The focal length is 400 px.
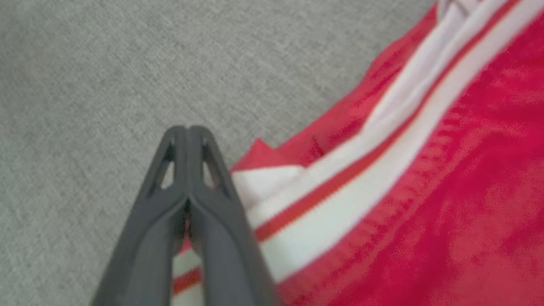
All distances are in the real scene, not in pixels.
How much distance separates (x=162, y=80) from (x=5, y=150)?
7.4 cm

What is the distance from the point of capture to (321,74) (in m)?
0.14

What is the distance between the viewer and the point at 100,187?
0.441ft

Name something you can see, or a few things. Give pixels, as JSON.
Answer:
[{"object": "garment", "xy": [483, 192]}]

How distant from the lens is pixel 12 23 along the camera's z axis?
171mm

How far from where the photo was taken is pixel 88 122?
0.14 m

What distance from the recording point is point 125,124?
0.467ft

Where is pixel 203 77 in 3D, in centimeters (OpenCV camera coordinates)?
(-2.6, -2.8, 14.5)

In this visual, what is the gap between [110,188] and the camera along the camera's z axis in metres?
0.13

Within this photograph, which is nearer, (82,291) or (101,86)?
(82,291)

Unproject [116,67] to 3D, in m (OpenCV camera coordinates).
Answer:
(-0.064, -0.035, 0.153)

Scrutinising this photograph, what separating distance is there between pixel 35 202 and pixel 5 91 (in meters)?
0.06

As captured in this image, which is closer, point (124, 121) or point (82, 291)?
point (82, 291)

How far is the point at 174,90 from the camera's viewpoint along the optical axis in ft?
0.47

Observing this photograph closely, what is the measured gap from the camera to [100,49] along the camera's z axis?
0.16 metres

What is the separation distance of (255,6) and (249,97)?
4.1 cm

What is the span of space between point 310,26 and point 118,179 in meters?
0.09
